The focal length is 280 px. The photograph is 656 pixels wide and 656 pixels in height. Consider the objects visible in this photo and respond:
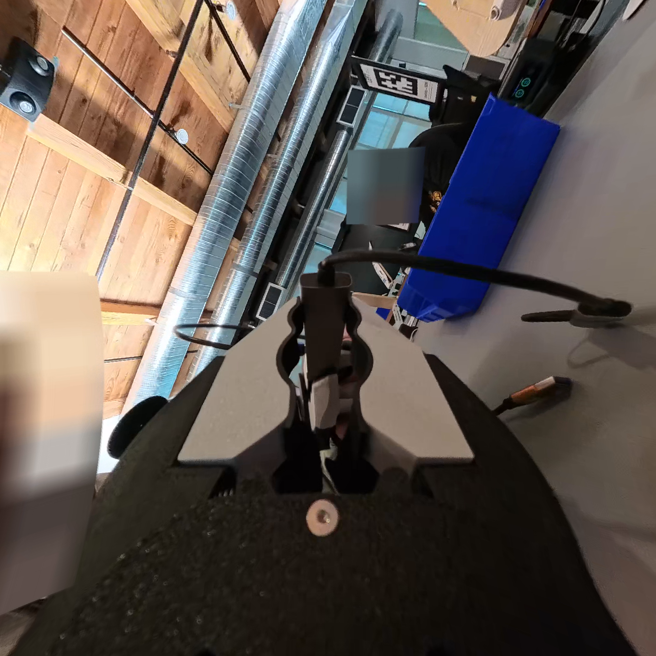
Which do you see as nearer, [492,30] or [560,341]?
[560,341]

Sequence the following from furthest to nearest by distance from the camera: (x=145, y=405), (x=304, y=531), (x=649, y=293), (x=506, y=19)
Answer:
1. (x=145, y=405)
2. (x=506, y=19)
3. (x=649, y=293)
4. (x=304, y=531)

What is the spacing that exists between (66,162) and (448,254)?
9.898 feet

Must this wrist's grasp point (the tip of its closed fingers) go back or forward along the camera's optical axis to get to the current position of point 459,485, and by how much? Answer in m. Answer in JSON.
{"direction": "back", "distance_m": 0.094}

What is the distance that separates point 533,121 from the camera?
0.364m

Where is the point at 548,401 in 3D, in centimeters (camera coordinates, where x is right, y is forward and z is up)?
(13.2, 16.5, -4.4)

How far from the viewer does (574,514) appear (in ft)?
0.390

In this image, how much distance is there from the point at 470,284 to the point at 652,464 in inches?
11.94

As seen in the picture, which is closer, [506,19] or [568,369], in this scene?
[568,369]

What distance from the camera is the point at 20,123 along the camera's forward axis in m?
1.439

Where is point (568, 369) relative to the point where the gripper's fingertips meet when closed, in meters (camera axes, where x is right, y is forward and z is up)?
(0.140, 0.007, -0.039)

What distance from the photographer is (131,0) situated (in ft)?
6.602

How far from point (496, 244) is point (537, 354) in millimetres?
232

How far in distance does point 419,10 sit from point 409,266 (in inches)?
291.16

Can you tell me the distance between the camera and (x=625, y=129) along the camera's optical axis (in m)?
0.211

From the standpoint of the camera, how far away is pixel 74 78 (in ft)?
6.454

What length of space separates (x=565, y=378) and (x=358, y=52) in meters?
6.843

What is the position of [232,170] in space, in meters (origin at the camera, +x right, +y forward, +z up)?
(-1.004, 2.905, 1.660)

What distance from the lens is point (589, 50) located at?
39.0 cm

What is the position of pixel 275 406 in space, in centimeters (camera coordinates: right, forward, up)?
(-1.4, 7.6, -2.2)

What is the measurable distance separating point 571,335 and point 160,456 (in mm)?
218

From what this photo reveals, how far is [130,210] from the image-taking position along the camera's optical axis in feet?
8.814

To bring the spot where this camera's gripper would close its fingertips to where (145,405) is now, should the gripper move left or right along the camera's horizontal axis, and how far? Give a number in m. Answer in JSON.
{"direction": "left", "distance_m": 1.104}

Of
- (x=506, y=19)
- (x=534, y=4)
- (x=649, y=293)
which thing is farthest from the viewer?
(x=534, y=4)

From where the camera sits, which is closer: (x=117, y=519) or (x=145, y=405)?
(x=117, y=519)

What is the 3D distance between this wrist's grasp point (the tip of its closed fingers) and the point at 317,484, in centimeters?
17.4

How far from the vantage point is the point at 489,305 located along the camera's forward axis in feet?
1.102
